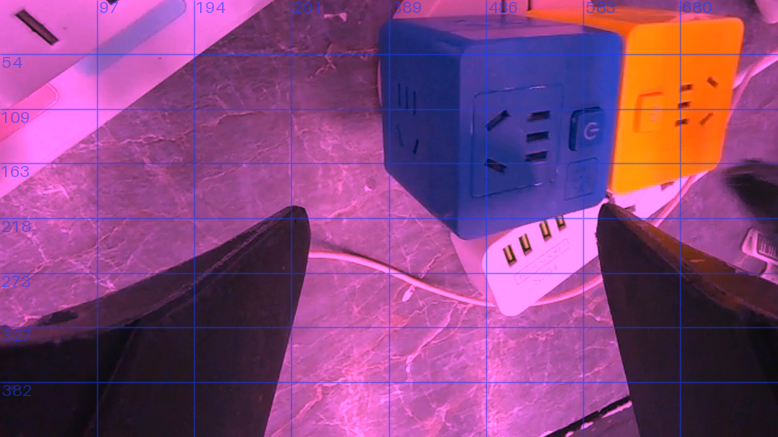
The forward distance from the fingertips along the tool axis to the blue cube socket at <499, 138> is 15 mm.
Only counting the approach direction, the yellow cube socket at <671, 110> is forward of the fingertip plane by 43 mm.
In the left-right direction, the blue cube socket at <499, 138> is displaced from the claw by 14 mm right.
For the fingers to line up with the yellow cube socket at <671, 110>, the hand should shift 76 mm right.
